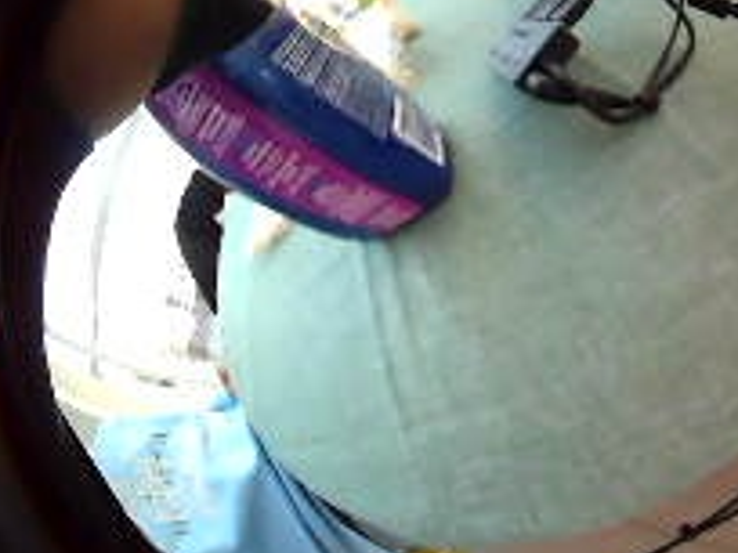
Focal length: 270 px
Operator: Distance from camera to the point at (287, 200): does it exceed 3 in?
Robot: Yes.
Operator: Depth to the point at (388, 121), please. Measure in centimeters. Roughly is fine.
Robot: About 12 cm.
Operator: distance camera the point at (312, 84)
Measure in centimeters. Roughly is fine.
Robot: Depth: 10 cm.
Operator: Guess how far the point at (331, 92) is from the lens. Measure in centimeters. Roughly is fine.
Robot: The camera is 10 cm from the point at (331, 92).
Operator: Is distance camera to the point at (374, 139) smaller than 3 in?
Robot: No.
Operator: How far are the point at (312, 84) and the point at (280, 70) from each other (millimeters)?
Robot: Roughly 15 mm.
